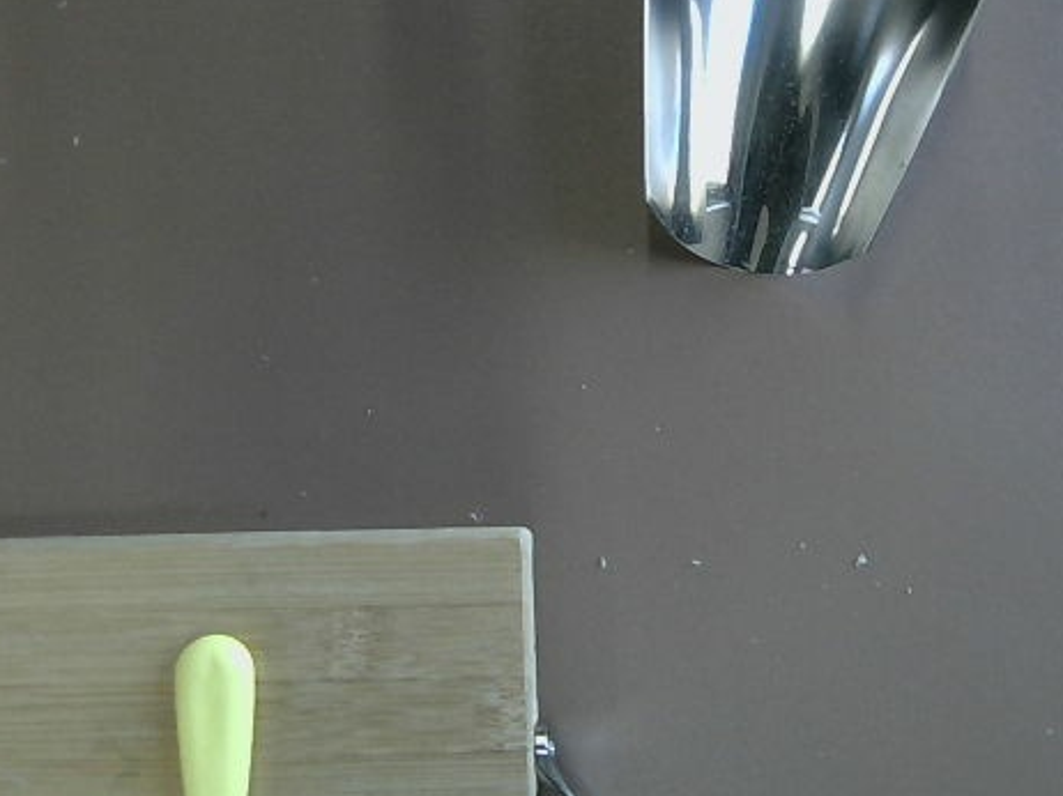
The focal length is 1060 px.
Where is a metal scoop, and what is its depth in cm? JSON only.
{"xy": [824, 19], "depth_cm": 31.5}
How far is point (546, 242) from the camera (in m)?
0.335
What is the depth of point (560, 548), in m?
0.337
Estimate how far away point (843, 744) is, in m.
0.339
